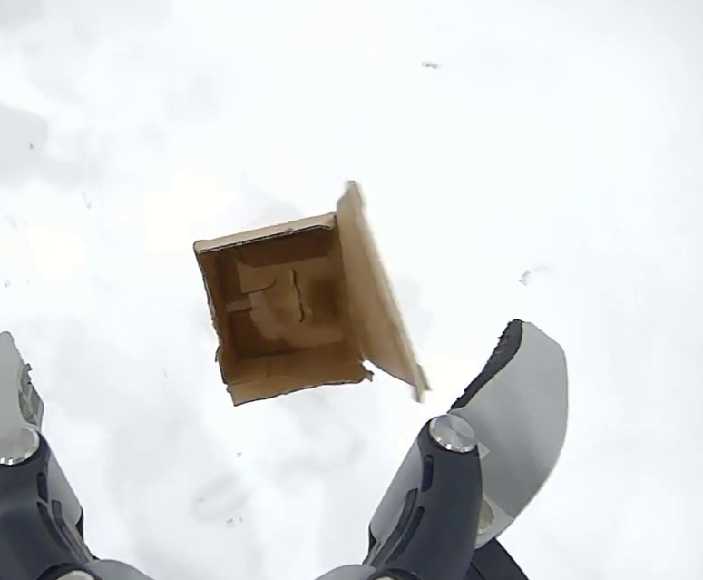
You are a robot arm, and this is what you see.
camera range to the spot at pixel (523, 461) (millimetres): 79
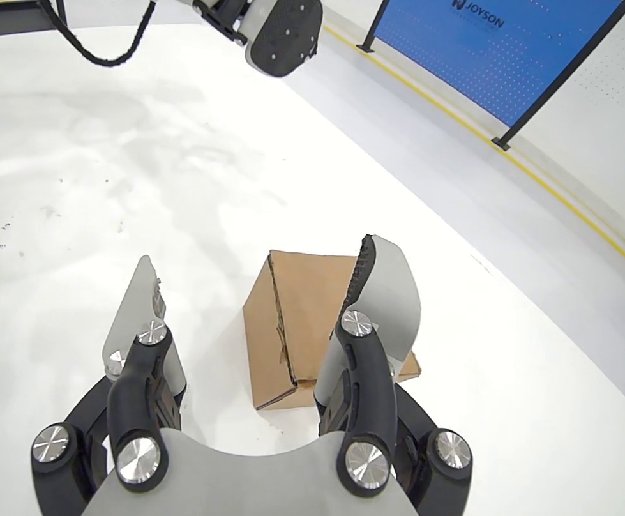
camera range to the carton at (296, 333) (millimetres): 168
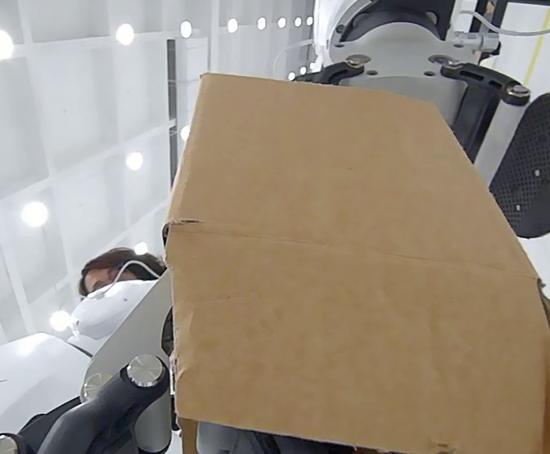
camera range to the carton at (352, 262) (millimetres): 76
